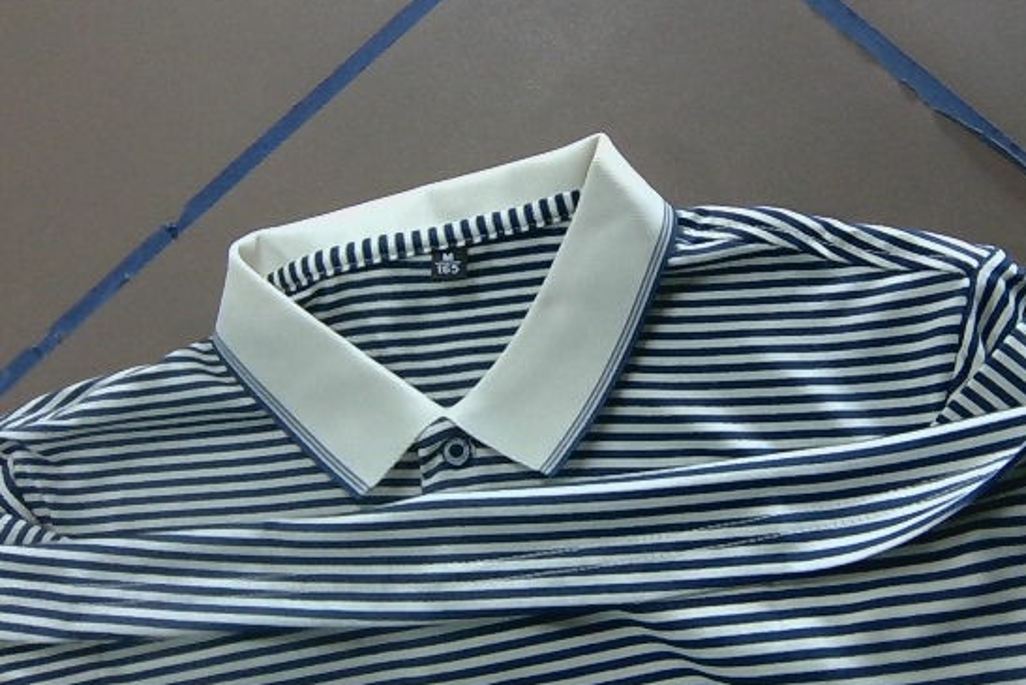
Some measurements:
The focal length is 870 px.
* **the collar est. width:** 10.9 cm
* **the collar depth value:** 32.6 cm
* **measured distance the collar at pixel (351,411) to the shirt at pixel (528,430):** 6.9 cm
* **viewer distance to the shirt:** 31.2 cm
